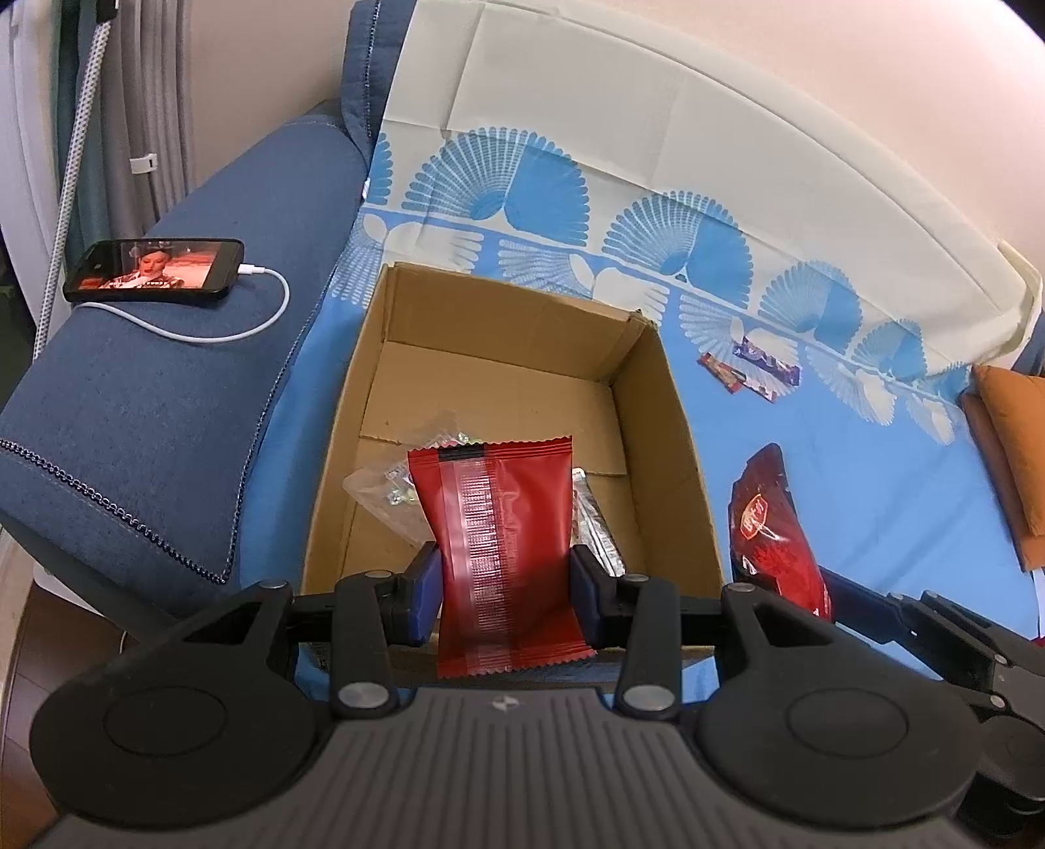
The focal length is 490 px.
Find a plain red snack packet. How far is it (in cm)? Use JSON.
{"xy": [500, 543], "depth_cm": 14.8}
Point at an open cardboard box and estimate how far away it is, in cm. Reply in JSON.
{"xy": [660, 418], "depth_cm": 44.3}
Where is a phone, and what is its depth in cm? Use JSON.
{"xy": [154, 270], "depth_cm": 29.7}
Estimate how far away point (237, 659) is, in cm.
6.2
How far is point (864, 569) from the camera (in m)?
0.506
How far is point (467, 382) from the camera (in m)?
0.504
